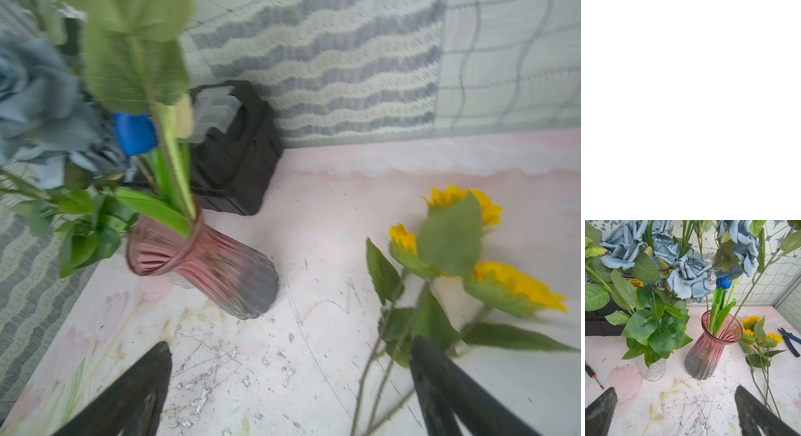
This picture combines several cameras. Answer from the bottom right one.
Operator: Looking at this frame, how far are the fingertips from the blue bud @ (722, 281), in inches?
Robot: Looks like 9.2 inches.
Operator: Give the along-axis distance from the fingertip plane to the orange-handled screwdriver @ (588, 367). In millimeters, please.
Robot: Something like 220 millimeters.
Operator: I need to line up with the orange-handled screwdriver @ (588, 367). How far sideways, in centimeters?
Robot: Maybe 27.5 centimeters left.
